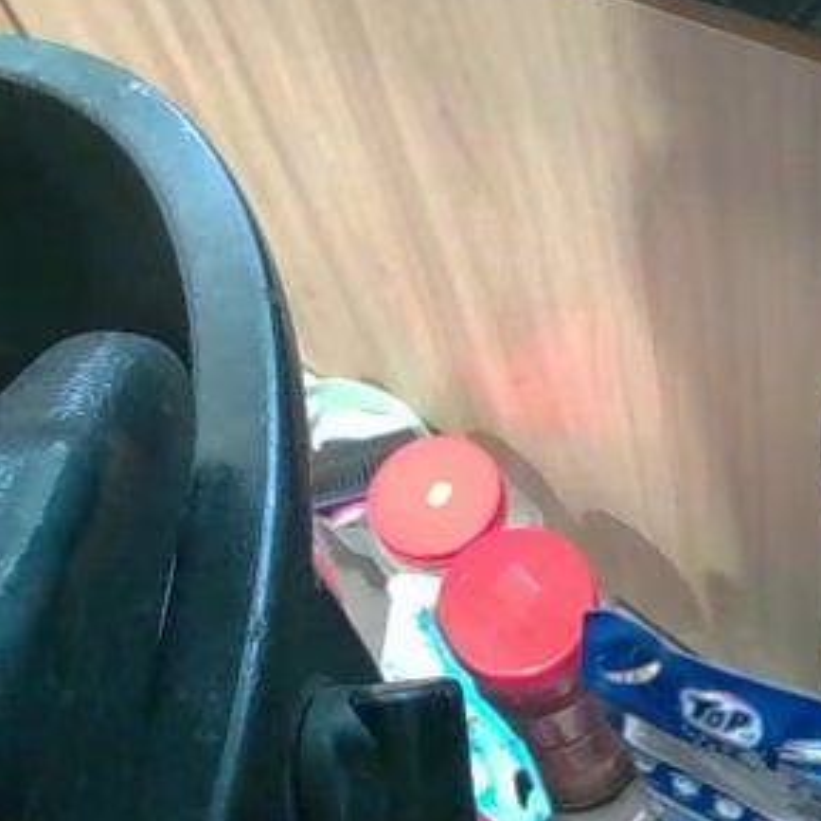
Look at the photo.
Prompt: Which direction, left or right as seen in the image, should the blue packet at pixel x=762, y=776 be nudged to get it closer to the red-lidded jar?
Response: left

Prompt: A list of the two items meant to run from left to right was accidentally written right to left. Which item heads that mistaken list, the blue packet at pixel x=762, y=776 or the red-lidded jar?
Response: the blue packet

